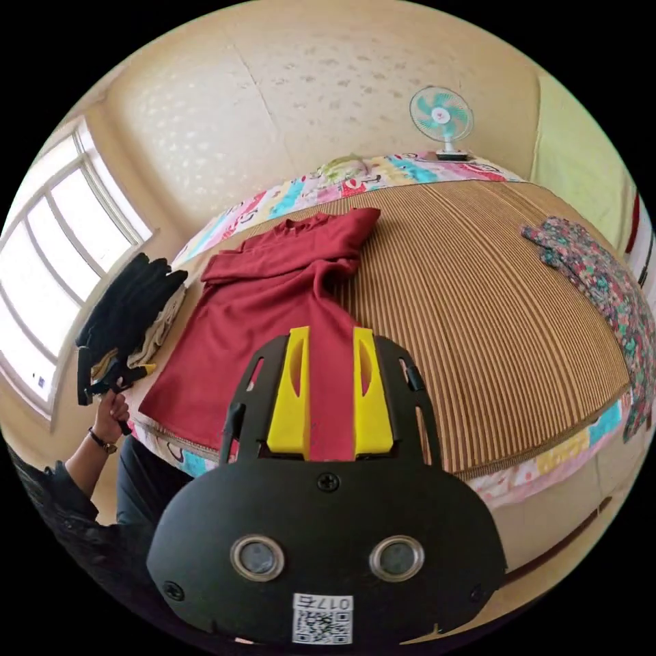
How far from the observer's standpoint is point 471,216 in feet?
1.150

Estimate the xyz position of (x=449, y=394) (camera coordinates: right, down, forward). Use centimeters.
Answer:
(13.5, 6.6, 18.3)

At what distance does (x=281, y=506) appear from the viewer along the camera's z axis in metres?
0.038

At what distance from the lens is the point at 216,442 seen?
0.762ft

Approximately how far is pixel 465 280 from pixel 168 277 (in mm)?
856

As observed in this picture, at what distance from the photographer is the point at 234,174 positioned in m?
1.051

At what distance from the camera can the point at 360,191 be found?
24.56 inches

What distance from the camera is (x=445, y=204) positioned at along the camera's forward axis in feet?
1.350

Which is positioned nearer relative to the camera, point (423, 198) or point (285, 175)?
point (423, 198)

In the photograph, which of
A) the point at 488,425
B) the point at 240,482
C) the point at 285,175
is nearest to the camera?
the point at 240,482

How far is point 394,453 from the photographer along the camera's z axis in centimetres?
5.8

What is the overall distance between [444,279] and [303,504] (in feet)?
1.108

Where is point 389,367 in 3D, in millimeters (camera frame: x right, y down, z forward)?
(29, 16, 89)

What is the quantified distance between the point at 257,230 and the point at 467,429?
85.1cm

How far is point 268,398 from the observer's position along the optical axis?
7.5 centimetres

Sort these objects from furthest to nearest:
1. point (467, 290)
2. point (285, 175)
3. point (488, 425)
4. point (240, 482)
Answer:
point (285, 175)
point (467, 290)
point (488, 425)
point (240, 482)

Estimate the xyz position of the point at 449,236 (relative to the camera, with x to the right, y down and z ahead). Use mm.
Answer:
(261, -215, 334)

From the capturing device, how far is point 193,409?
0.280 m

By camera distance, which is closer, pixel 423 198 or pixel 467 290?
pixel 467 290

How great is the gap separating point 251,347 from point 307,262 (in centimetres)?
19.8

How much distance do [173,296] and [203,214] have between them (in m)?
1.320

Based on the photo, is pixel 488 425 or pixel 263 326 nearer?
pixel 488 425

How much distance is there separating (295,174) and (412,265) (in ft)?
4.413
